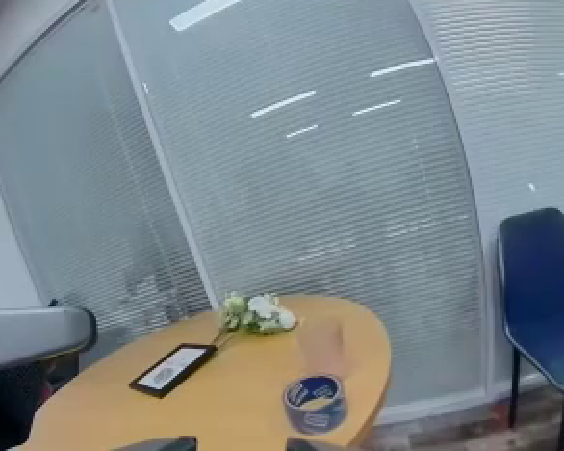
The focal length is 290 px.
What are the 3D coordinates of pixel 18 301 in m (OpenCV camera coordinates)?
(-1.487, 0.356, 1.208)

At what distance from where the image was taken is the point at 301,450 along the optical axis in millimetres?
84

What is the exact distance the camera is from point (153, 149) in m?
1.17

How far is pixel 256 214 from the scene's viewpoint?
1134 millimetres

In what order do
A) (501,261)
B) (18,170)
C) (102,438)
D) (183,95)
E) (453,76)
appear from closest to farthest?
(102,438), (501,261), (453,76), (183,95), (18,170)

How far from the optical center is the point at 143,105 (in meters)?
1.14

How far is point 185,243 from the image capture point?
1188 millimetres

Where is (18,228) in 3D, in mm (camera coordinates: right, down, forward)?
(-1517, -67, 1311)

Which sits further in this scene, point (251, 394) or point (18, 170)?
point (18, 170)

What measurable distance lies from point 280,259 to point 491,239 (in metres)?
0.80

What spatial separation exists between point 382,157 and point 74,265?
1507 millimetres

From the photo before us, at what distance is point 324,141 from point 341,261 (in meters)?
0.44

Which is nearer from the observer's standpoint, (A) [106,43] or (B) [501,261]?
(B) [501,261]

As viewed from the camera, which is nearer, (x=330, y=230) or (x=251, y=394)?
(x=251, y=394)

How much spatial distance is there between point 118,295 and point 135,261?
0.733 feet

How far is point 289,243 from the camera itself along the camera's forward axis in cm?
112.5

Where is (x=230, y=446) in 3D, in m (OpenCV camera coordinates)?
(-0.069, 0.321, 0.342)

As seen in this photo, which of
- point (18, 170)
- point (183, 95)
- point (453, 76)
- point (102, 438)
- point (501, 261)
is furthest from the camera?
point (18, 170)

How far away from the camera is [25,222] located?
129.9cm

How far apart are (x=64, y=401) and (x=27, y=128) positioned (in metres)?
1.47

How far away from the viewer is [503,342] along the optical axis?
39.59 inches

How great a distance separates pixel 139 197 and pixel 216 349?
0.82 m

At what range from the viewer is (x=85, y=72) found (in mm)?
1181
